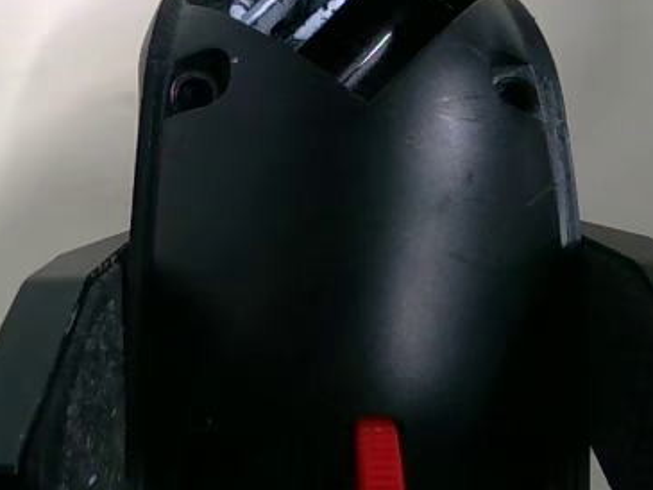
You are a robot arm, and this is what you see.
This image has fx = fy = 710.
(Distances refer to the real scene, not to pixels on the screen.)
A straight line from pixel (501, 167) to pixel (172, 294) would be 4 cm long.
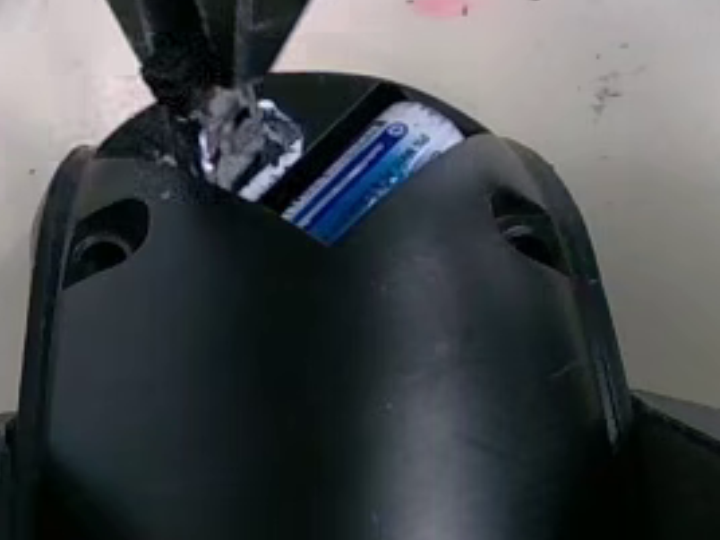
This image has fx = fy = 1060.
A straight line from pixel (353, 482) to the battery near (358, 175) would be 3 cm long.
